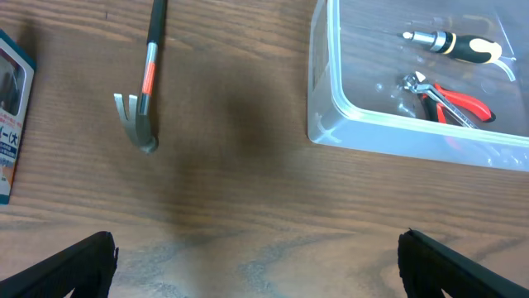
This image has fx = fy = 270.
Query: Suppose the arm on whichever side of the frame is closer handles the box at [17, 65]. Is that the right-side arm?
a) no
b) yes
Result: a)
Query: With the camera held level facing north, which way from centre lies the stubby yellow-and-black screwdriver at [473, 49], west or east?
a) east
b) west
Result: a)
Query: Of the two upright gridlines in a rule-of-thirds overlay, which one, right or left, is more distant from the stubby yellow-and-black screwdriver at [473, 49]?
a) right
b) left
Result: b)
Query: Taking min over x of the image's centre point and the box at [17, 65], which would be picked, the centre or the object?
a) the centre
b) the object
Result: b)
